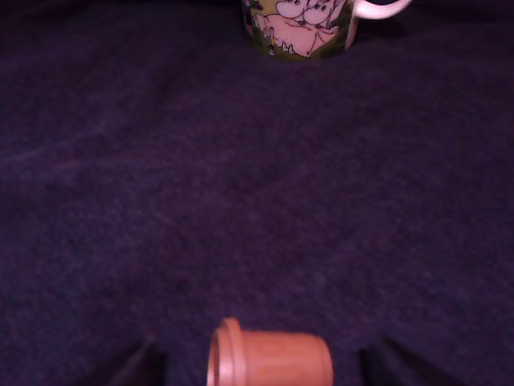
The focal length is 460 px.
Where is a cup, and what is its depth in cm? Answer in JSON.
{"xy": [263, 373], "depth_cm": 12.3}
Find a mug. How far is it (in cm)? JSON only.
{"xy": [287, 29], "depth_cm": 26.6}
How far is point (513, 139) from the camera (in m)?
0.213
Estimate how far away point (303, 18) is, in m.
0.260
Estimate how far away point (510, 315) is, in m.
0.154
